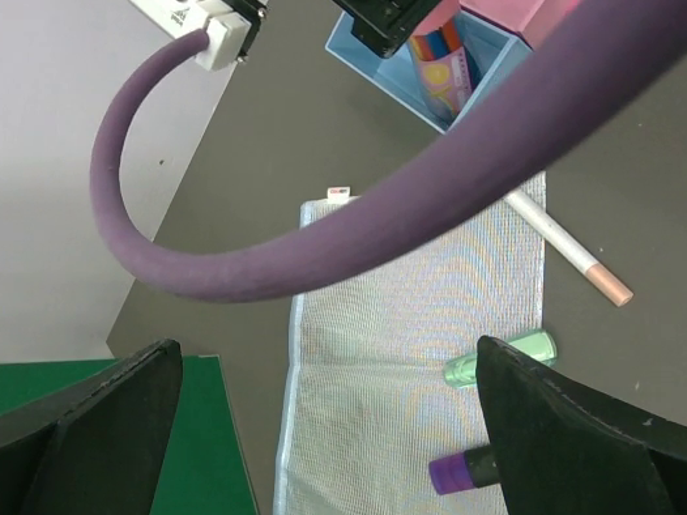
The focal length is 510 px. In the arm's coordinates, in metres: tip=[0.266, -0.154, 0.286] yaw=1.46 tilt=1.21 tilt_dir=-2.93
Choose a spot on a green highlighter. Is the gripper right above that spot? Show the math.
Green highlighter: pixel (538, 344)
Going straight down, the gripper lands at: (582, 376)
Error right in the image ≈ -0.023 m
Error up in the image ≈ 0.023 m
Image right, in the arm's axes = (cos(yaw), sin(yaw)) = (cos(1.46), sin(1.46)) = (0.111, 0.994)
Image up, in the arm's axes = (-sin(yaw), cos(yaw)) = (-0.994, 0.111)
Move = error right × image right + error up × image up = -0.023 × (0.111, 0.994) + 0.023 × (-0.994, 0.111) = (-0.025, -0.020) m
Target = tip + move = (0.266, -0.154) + (-0.025, -0.020) = (0.241, -0.174) m
Distance to move = √((-0.025)² + (-0.020)²) = 0.032 m
Lined up (within 0.02 m)? 0.032 ≥ 0.02, so no
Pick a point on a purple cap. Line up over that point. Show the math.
Purple cap: pixel (448, 472)
Going straight down, the gripper lands at: (582, 376)
Error right in the image ≈ -0.097 m
Error up in the image ≈ -0.068 m
Image right, in the arm's axes = (cos(yaw), sin(yaw)) = (cos(1.46), sin(1.46)) = (0.111, 0.994)
Image up, in the arm's axes = (-sin(yaw), cos(yaw)) = (-0.994, 0.111)
Move = error right × image right + error up × image up = -0.097 × (0.111, 0.994) + (-0.068) × (-0.994, 0.111) = (0.057, -0.104) m
Target = tip + move = (0.266, -0.154) + (0.057, -0.104) = (0.323, -0.258) m
Distance to move = √(0.057² + (-0.104)²) = 0.119 m
Lined up to begin with (within 0.02 m)? 0.119 ≥ 0.02, so no
